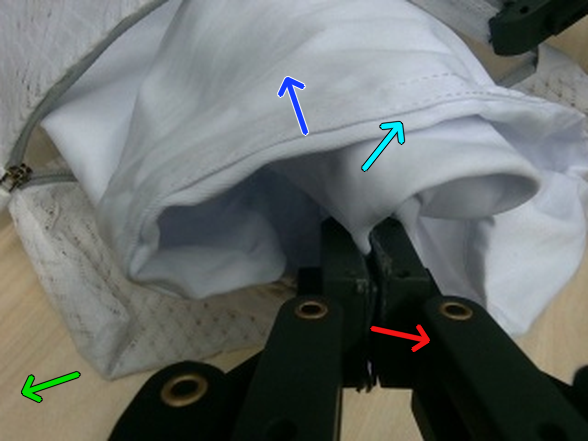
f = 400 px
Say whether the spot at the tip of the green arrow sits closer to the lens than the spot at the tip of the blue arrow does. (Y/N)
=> N
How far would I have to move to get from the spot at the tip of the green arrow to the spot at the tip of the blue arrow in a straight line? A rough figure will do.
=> About 15 centimeters
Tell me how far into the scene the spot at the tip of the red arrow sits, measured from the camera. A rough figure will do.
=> About 7 centimeters
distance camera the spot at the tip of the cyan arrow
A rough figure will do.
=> About 7 centimeters
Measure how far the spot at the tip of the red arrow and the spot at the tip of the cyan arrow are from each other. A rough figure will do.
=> About 4 centimeters
